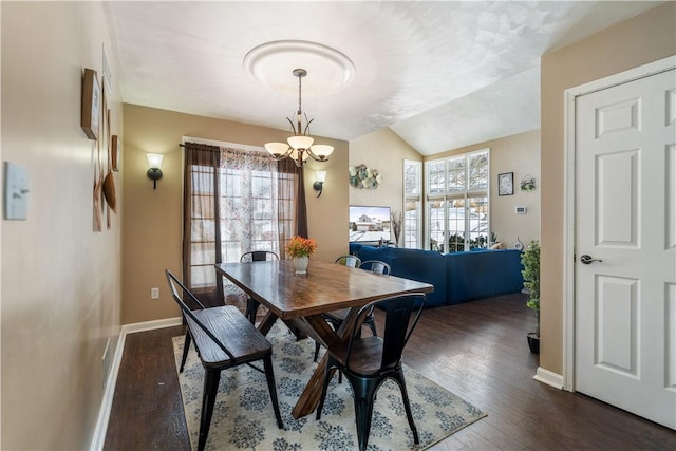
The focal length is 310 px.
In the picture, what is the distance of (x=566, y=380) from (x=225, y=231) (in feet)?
12.2

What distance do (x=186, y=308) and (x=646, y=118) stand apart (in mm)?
3069

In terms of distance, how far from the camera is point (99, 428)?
1.75 meters

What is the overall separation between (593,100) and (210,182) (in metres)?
3.80

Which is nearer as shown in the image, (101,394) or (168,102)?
(101,394)

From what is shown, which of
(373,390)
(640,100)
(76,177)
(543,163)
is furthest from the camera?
(543,163)

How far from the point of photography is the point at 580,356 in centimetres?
227

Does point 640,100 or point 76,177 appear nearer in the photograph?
point 76,177

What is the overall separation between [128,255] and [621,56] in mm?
4710

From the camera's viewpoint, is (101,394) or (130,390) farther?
(130,390)

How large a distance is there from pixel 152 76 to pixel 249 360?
270 cm

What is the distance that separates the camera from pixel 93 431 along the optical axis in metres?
1.63

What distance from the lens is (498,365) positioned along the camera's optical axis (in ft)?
8.82

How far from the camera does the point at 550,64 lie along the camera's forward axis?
245cm

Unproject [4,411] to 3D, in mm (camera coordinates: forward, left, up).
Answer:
(650, 694, -387)

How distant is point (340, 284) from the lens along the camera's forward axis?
7.20 feet

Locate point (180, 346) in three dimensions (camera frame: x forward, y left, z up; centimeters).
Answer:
(310, 157, -121)

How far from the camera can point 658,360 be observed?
6.37ft

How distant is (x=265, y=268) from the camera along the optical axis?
291cm

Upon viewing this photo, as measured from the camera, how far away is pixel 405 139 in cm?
820

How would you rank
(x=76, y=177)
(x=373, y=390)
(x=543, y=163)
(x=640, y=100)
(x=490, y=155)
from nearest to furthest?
(x=76, y=177)
(x=373, y=390)
(x=640, y=100)
(x=543, y=163)
(x=490, y=155)

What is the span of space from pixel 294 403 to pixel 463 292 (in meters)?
3.33

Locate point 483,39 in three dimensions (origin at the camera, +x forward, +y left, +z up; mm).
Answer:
(2312, -1076, 1377)
